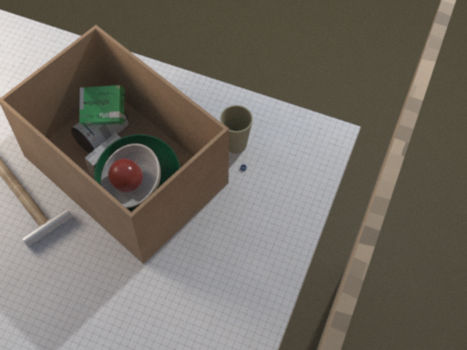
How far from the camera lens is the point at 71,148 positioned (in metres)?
1.684

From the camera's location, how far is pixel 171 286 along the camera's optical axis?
1529mm

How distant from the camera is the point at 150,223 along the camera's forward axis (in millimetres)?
1448

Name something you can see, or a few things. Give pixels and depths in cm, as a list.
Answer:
- box [101, 105]: 159.4 cm
- hammer [33, 209]: 158.4 cm

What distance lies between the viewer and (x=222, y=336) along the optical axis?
4.854 feet

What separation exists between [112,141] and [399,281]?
1.179m

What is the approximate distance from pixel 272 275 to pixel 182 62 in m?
1.434

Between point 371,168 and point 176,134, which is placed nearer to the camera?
point 176,134

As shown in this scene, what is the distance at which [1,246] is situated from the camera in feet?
5.151

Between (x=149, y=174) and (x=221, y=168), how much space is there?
15.5cm

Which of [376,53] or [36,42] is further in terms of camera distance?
[376,53]

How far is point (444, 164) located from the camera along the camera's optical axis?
8.518 feet

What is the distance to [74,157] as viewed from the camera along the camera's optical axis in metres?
1.673

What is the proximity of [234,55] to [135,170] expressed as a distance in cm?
137.4

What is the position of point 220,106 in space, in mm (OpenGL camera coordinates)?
(-31, 160, -1746)

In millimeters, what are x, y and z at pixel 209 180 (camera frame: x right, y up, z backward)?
(-50, -11, -1545)

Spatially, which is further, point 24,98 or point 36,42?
point 36,42

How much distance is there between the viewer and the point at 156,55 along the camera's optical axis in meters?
2.820
